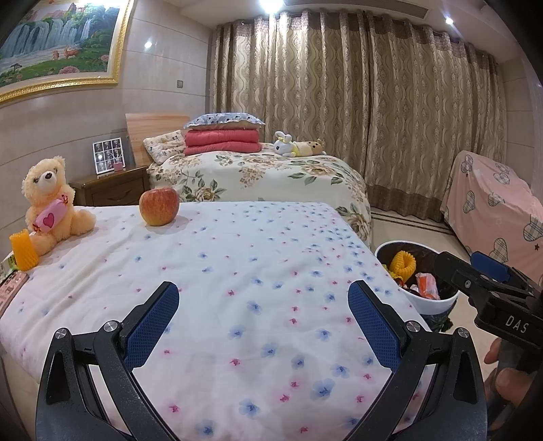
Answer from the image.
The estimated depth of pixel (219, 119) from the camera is 1385 mm.
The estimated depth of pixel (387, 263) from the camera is 390 mm.
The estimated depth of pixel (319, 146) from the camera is 1431 mm.
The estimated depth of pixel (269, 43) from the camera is 1663 mm.
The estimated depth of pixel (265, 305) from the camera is 225 mm.
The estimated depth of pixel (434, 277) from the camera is 333 mm.
